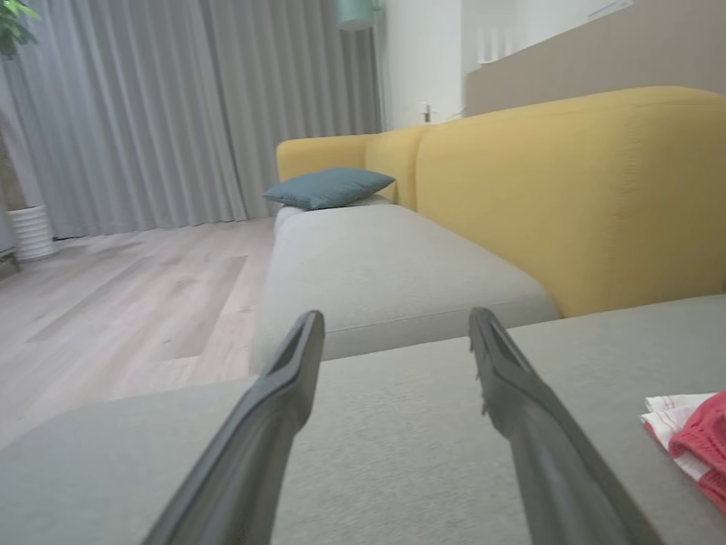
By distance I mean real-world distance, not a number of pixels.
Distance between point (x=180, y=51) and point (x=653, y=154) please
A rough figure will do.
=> 3686 millimetres
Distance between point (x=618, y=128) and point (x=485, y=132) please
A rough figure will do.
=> 464 millimetres
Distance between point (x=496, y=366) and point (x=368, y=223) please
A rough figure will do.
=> 1131 millimetres
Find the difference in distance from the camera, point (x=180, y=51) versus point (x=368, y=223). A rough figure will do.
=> 1994 millimetres
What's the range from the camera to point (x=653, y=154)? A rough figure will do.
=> 535 millimetres
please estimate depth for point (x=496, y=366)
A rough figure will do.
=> 81 millimetres
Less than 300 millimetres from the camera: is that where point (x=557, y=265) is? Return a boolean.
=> false
